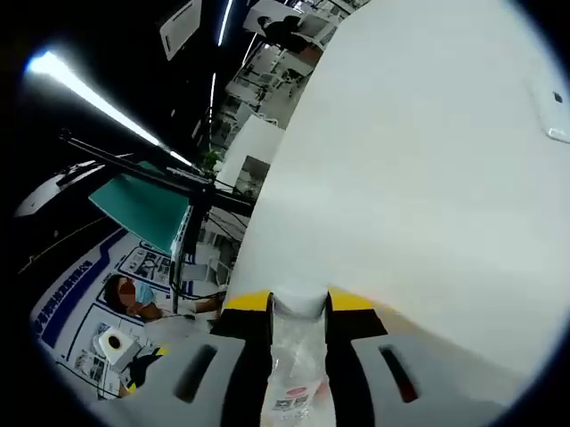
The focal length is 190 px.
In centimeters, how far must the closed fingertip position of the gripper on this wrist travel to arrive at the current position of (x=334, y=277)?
3.7

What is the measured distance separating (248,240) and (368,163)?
0.30 metres

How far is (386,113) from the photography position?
0.16 meters

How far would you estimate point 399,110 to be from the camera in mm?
143

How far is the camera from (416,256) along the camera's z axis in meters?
0.10

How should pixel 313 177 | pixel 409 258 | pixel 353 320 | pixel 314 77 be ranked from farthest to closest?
1. pixel 314 77
2. pixel 313 177
3. pixel 409 258
4. pixel 353 320

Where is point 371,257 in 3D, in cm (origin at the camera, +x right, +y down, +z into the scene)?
(5.8, 3.8, 13.0)

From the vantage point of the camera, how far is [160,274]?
218.7 cm

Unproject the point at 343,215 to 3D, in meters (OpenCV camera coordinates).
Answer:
(0.045, 0.008, 0.173)

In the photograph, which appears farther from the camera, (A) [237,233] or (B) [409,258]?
(A) [237,233]

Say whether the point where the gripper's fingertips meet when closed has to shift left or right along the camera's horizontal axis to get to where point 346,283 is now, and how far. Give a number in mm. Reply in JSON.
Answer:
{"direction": "right", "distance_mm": 31}

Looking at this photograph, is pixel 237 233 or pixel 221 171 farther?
pixel 221 171

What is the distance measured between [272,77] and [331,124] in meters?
4.54

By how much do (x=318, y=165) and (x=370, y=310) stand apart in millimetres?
198

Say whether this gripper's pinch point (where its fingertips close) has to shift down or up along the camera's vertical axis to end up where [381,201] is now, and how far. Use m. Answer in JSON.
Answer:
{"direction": "up", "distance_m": 0.060}

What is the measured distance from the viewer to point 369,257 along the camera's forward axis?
133mm

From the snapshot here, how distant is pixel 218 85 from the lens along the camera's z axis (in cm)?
413.0

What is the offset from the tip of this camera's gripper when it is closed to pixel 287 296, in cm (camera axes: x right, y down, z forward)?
(-1.6, -0.4, -3.0)

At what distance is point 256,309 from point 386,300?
8.6cm

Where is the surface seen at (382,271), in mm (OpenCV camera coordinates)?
(62, 46, 118)

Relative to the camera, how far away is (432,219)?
9.7 centimetres

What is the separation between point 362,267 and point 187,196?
452 mm

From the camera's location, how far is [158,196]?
0.43 m

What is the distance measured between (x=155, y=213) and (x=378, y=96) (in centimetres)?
51.1

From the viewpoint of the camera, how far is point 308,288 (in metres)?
0.10

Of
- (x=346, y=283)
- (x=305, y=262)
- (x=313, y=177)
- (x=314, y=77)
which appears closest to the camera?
(x=346, y=283)

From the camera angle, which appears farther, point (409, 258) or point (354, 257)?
point (354, 257)
